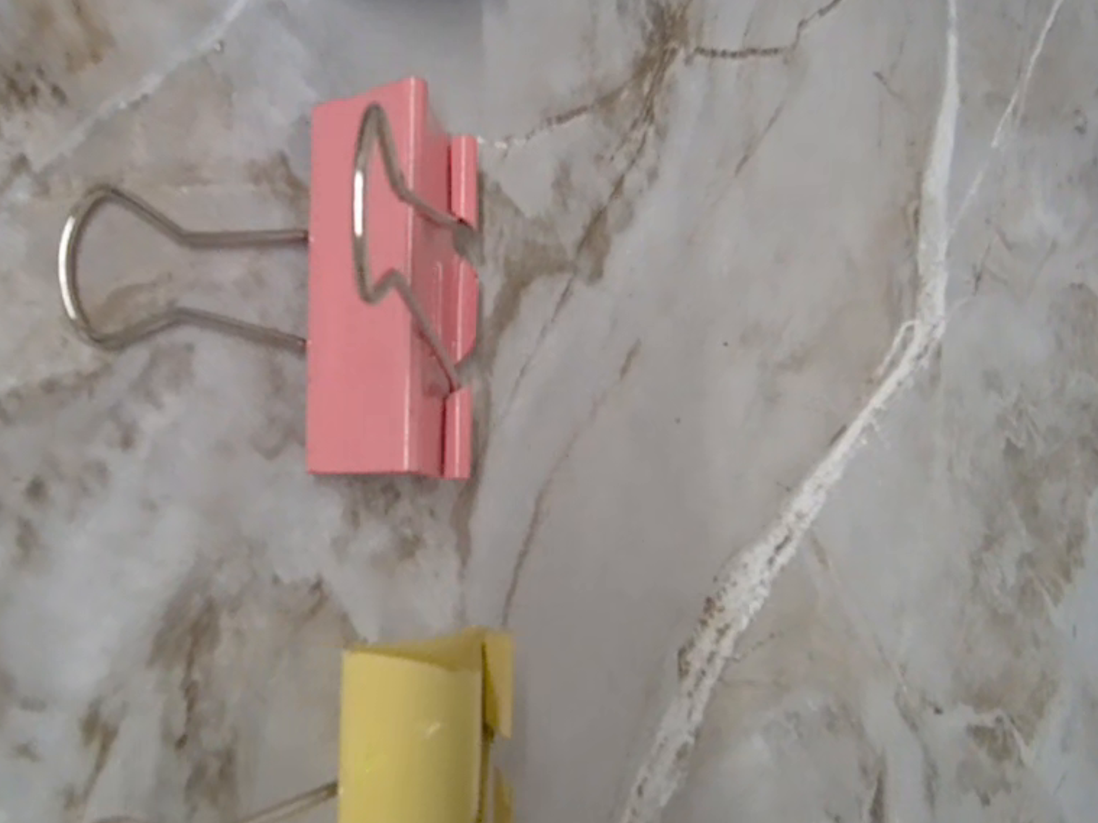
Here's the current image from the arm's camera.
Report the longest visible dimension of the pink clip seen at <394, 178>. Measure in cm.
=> 5.0 cm
